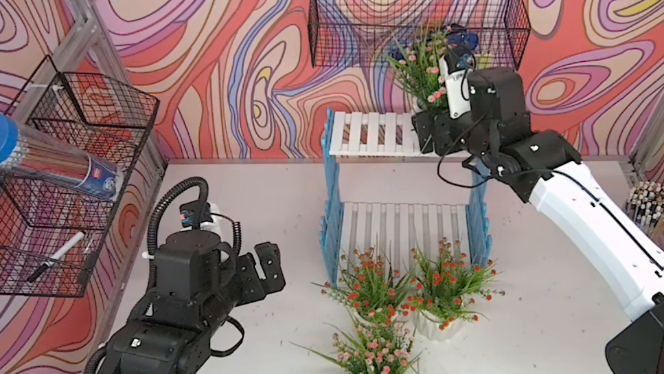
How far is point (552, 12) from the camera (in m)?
0.984
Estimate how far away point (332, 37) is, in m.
1.024
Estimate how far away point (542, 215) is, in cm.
59.5
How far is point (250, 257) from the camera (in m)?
0.641
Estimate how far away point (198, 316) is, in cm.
52.7
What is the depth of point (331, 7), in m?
0.980
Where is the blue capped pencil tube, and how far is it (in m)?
(33, 154), 0.663 m
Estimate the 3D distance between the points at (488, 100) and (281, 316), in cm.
58.1
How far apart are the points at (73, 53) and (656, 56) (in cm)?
113.0
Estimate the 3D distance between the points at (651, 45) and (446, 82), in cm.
58.4
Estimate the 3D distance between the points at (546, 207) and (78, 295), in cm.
63.3
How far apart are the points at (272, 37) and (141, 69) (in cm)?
29.2
